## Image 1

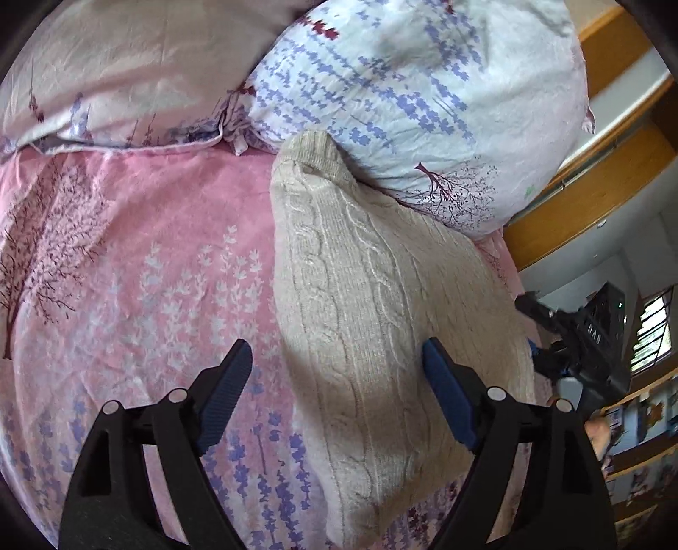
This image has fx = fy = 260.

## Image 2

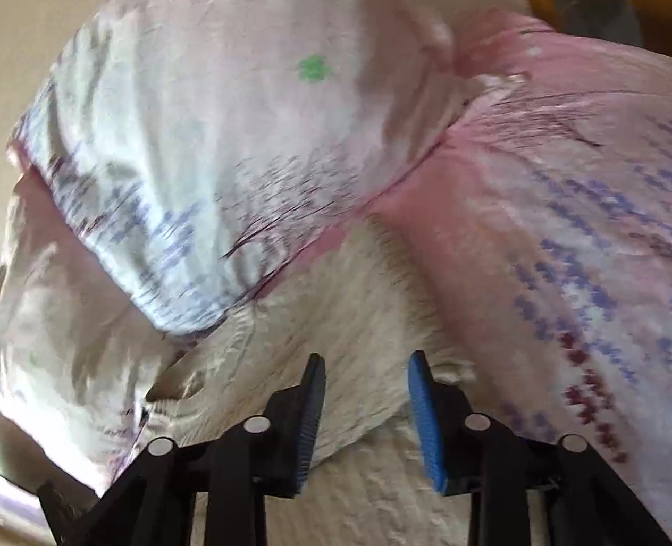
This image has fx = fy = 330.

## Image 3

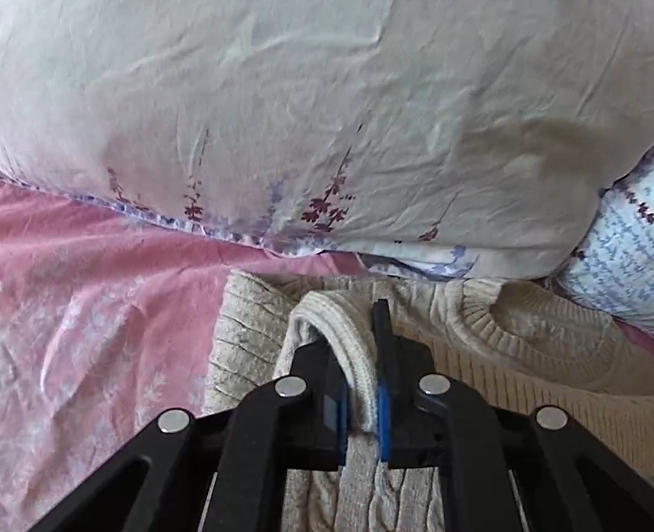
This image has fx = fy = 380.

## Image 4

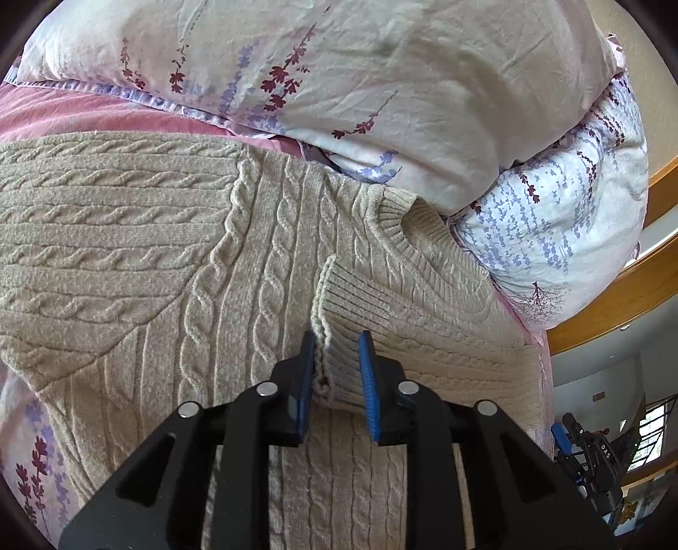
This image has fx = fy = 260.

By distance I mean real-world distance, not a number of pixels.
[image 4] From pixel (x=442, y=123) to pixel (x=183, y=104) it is 18 centimeters.
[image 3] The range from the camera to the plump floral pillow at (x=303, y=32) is 11 centimeters.
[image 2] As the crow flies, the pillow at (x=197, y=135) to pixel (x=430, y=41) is 23 centimeters.
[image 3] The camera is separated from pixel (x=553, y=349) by 26 centimeters.
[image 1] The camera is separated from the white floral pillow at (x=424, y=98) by 15 centimeters.
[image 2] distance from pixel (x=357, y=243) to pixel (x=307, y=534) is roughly 20 centimeters
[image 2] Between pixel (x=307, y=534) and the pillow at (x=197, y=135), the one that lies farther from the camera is the pillow at (x=197, y=135).
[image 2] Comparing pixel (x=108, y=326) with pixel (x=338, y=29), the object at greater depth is pixel (x=108, y=326).
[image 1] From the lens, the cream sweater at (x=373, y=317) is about 11 centimeters away.
